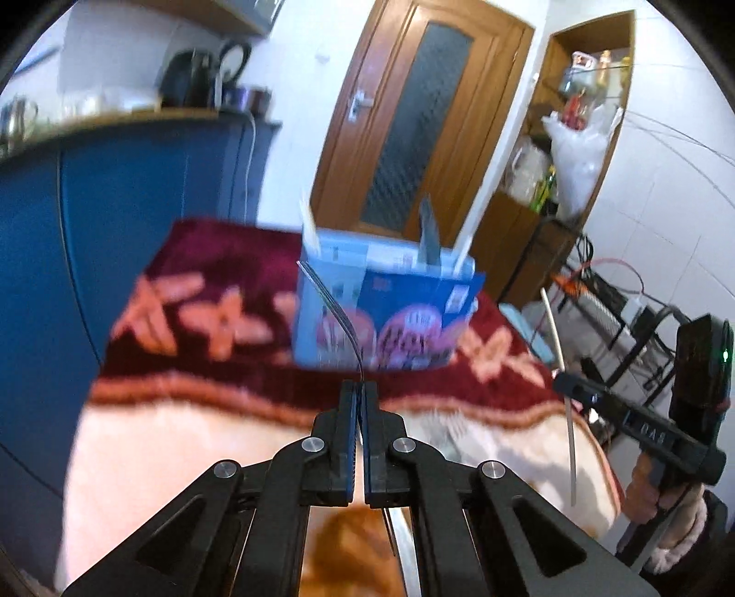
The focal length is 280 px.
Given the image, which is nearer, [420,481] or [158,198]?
[420,481]

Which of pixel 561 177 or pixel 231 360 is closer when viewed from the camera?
pixel 231 360

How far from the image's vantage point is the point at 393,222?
1.522m

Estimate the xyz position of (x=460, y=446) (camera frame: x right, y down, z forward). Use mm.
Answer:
(91, 122, 231)

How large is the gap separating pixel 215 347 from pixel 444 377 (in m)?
0.248

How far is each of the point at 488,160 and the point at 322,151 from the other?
0.897 metres

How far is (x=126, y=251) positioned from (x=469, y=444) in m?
0.811

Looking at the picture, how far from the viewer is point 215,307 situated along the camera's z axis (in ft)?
0.926

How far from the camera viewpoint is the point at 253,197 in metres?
1.347

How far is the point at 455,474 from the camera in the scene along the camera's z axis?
0.067 metres

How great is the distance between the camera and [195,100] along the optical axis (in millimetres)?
699

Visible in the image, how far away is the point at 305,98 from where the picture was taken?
1139 mm

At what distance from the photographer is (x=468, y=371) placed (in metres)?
0.324

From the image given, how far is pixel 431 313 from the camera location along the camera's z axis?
0.832ft

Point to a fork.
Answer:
(338, 321)

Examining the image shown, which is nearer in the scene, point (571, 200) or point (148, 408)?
point (148, 408)

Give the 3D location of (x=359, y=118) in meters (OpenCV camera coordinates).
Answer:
(-0.012, -0.988, 1.186)

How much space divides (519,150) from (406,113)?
594 millimetres
